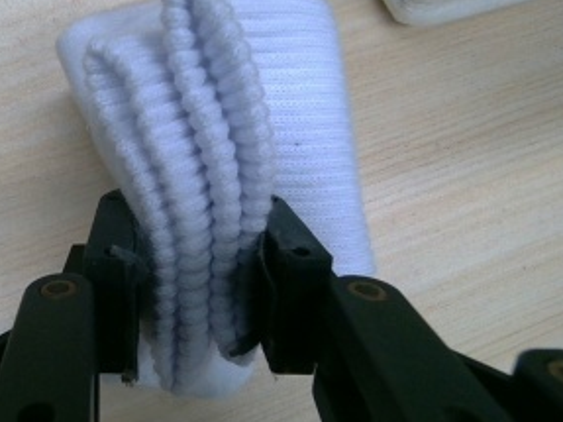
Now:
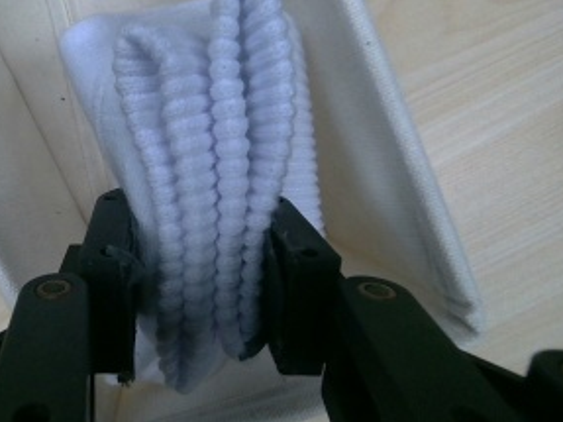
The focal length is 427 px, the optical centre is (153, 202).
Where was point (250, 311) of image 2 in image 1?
moved
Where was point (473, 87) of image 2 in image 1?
out of view
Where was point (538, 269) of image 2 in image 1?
out of view
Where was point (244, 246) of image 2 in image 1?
moved
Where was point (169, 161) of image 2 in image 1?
moved
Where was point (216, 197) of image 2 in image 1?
moved
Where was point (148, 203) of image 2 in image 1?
moved
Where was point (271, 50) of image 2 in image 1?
moved
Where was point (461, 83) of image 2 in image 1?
out of view
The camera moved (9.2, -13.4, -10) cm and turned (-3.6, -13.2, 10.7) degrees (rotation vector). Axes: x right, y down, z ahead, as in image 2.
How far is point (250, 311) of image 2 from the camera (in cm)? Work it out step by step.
Same point in image 1: it moved, so can't triangulate
Depth ≈ 9.0 cm
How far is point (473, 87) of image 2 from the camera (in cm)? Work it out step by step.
Same point in image 1: out of view, so can't triangulate
Depth ≈ 19.0 cm
